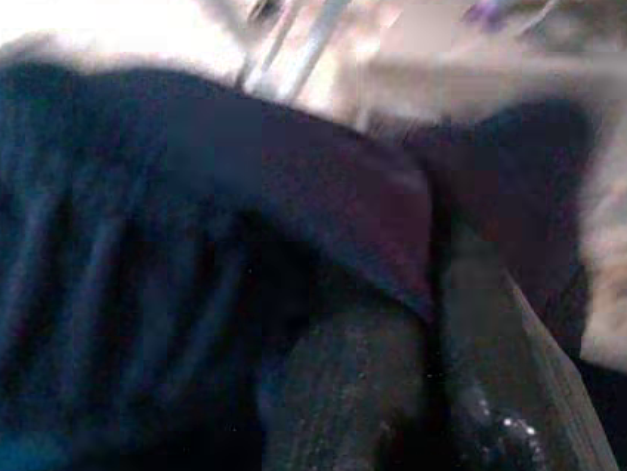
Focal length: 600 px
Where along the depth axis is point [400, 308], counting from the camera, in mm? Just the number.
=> 64
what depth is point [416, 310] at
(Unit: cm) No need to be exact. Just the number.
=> 6
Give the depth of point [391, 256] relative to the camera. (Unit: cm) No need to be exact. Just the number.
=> 7
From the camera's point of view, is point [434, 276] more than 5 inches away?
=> no
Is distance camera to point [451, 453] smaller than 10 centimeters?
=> yes
